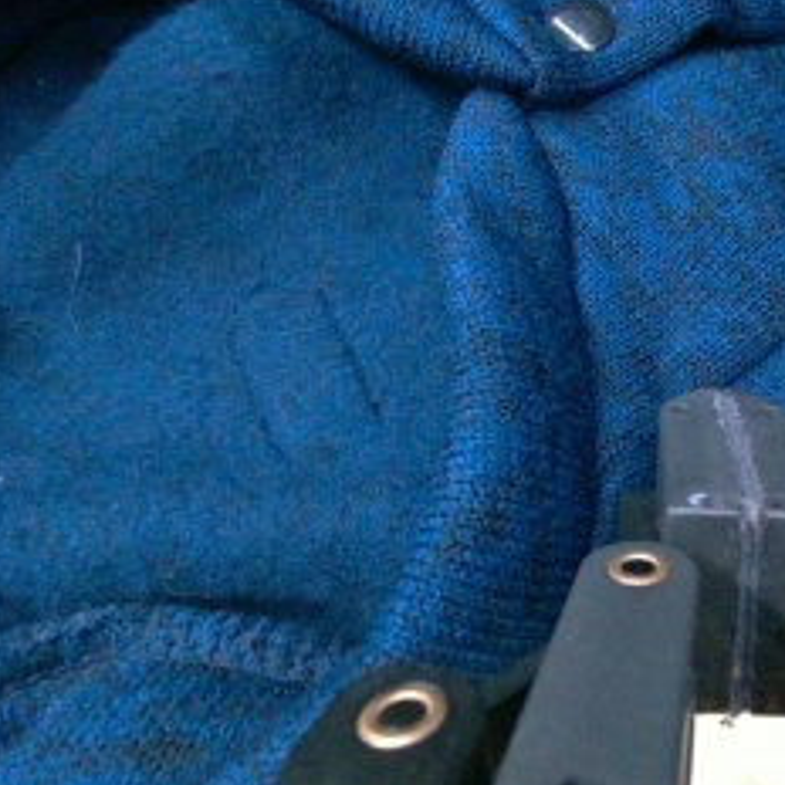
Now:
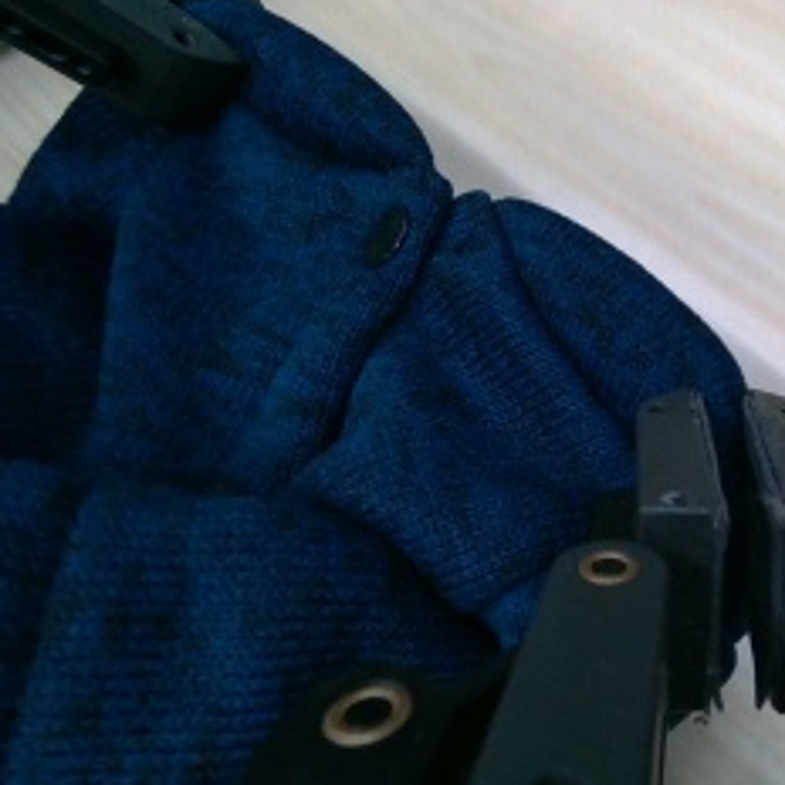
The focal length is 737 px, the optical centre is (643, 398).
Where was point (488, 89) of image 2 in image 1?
out of view
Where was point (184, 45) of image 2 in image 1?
out of view
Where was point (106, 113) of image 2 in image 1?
out of view
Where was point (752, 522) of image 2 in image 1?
on the gripper
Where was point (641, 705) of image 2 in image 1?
on the gripper
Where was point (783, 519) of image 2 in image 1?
on the gripper
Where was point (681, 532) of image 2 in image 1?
on the gripper
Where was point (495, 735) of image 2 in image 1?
on the gripper
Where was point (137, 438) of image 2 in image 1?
out of view
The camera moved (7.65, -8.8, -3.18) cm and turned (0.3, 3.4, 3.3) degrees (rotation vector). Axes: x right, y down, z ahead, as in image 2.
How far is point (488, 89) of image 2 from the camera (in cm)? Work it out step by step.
In image 1: out of view, so can't triangulate
Depth by eye: about 24.7 cm
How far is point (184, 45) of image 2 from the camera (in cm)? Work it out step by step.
In image 1: out of view, so can't triangulate
Depth by eye: about 12.4 cm
